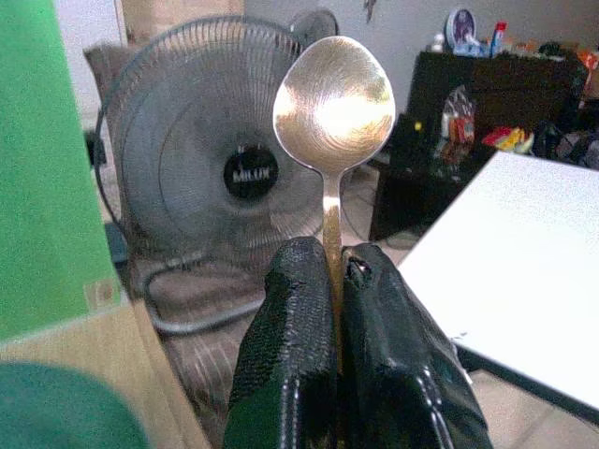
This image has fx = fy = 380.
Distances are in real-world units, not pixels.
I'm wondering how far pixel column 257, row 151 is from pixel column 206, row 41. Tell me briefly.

approx 0.17 m

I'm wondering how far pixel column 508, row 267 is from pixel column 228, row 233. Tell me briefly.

approx 0.44 m

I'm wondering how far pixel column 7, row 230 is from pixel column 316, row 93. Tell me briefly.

approx 0.26 m

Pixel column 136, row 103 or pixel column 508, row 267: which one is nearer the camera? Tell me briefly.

Pixel column 508, row 267, by the look of it.

